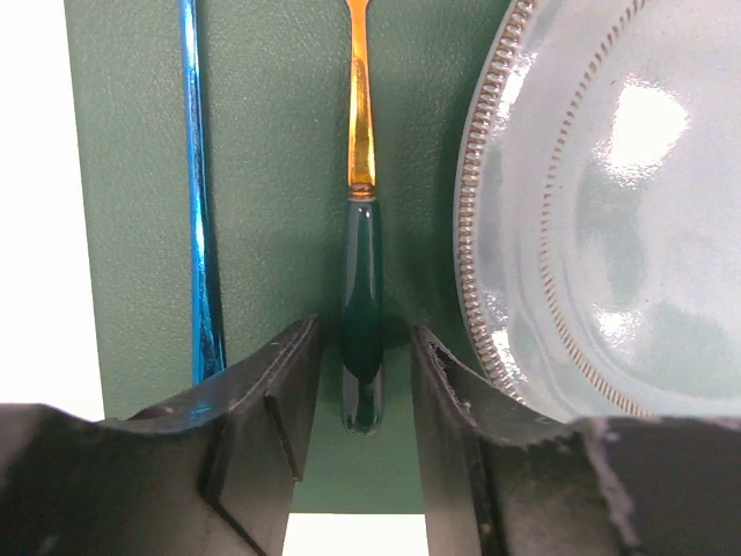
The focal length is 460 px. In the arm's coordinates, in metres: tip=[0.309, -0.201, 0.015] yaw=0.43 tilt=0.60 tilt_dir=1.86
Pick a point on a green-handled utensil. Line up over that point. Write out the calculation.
Green-handled utensil: pixel (361, 338)
Going straight down, the gripper lands at: (361, 331)
Gap right in the picture ≈ 0.000 m
Gap up in the picture ≈ -0.002 m
Picture right, in the arm's axes = (cos(yaw), sin(yaw)) = (cos(0.43), sin(0.43)) = (0.909, 0.417)
Picture up, in the arm's axes = (-sin(yaw), cos(yaw)) = (-0.417, 0.909)
Move = gap right · picture right + gap up · picture up = 0.000 · (0.909, 0.417) + (-0.002) · (-0.417, 0.909) = (0.001, -0.002) m
Goal = tip + move = (0.309, -0.201) + (0.001, -0.002) = (0.310, -0.203) m
Length of the move = √(0.001² + (-0.002)²) = 0.002 m
Lined up before the move (within 0.02 m)? 0.002 < 0.02, so yes
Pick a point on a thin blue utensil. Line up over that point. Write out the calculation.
Thin blue utensil: pixel (210, 356)
Going straight down, the gripper lands at: (361, 331)
Gap right in the picture ≈ -0.050 m
Gap up in the picture ≈ -0.009 m
Picture right, in the arm's axes = (cos(yaw), sin(yaw)) = (cos(0.43), sin(0.43)) = (0.909, 0.417)
Picture up, in the arm's axes = (-sin(yaw), cos(yaw)) = (-0.417, 0.909)
Move = gap right · picture right + gap up · picture up = -0.050 · (0.909, 0.417) + (-0.009) · (-0.417, 0.909) = (-0.042, -0.029) m
Goal = tip + move = (0.309, -0.201) + (-0.042, -0.029) = (0.267, -0.230) m
Length of the move = √((-0.042)² + (-0.029)²) = 0.051 m
Lined up before the move (within 0.02 m)? 0.051 ≥ 0.02, so no
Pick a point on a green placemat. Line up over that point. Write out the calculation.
Green placemat: pixel (276, 72)
Going straight down, the gripper lands at: (361, 331)
Gap right in the picture ≈ -0.023 m
Gap up in the picture ≈ 0.079 m
Picture right, in the arm's axes = (cos(yaw), sin(yaw)) = (cos(0.43), sin(0.43)) = (0.909, 0.417)
Picture up, in the arm's axes = (-sin(yaw), cos(yaw)) = (-0.417, 0.909)
Move = gap right · picture right + gap up · picture up = -0.023 · (0.909, 0.417) + 0.079 · (-0.417, 0.909) = (-0.054, 0.062) m
Goal = tip + move = (0.309, -0.201) + (-0.054, 0.062) = (0.255, -0.139) m
Length of the move = √((-0.054)² + 0.062²) = 0.082 m
Lined up before the move (within 0.02 m)? 0.082 ≥ 0.02, so no
